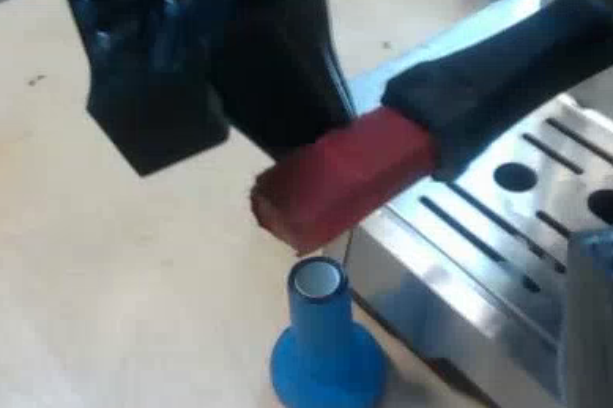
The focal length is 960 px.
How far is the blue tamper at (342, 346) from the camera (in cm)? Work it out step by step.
True size: about 4.6 cm
Edge pixels: (280, 332), (383, 356)
Size in the image = sqrt((383 - 280)^2 + (356 - 332)^2) = 106 px
Distance = focal length * true size / size in the image = 960 * 4.6 / 106 = 41.7 cm
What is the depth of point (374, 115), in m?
0.265
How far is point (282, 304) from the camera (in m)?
0.464
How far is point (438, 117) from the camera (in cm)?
25.9
